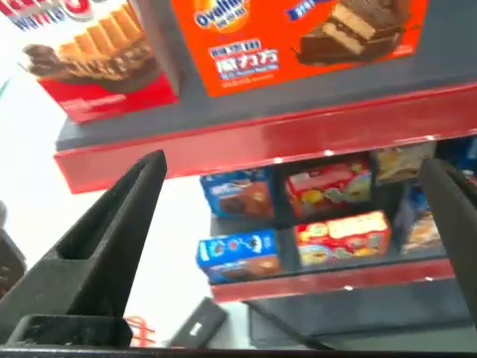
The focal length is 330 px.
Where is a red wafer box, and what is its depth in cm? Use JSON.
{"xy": [90, 60], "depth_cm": 23.6}
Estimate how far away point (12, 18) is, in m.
0.207
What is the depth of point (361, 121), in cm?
25.4
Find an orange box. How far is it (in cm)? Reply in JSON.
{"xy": [262, 43], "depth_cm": 23.7}
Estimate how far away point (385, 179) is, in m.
0.656
